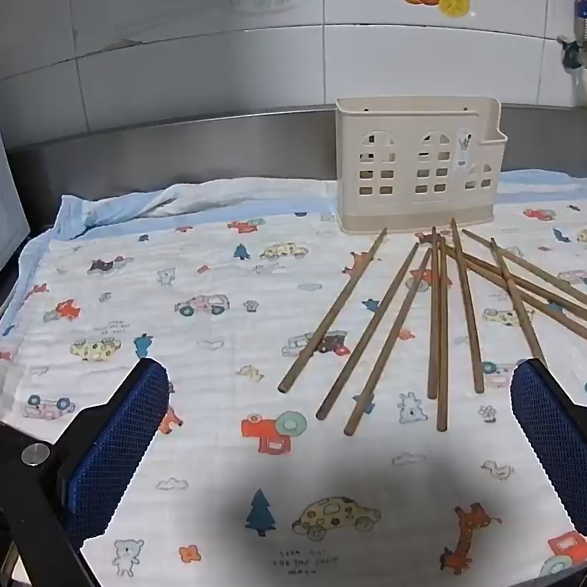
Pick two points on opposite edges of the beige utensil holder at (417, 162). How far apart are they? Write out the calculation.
Actual size ~ 15.5 cm
Opposite edges: (420, 96), (423, 229)
Apparent size = sqrt((423 - 420)**2 + (229 - 96)**2) = 133 px
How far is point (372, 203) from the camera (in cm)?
46.7
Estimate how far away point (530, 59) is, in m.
0.549
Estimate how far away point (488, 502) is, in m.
0.218
